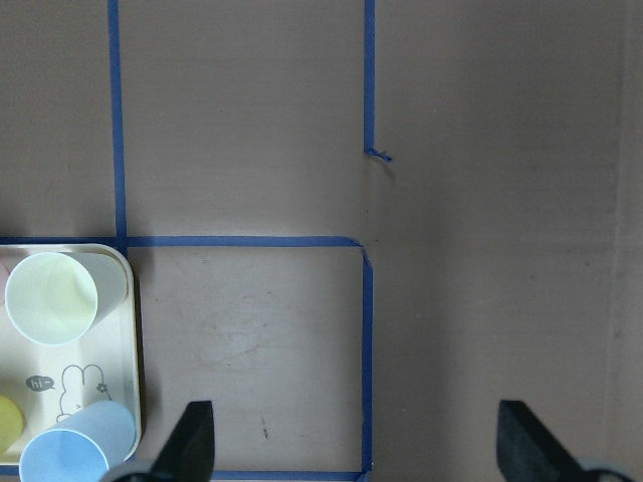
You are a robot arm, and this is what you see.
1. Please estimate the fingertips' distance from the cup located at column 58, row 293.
38.4 cm
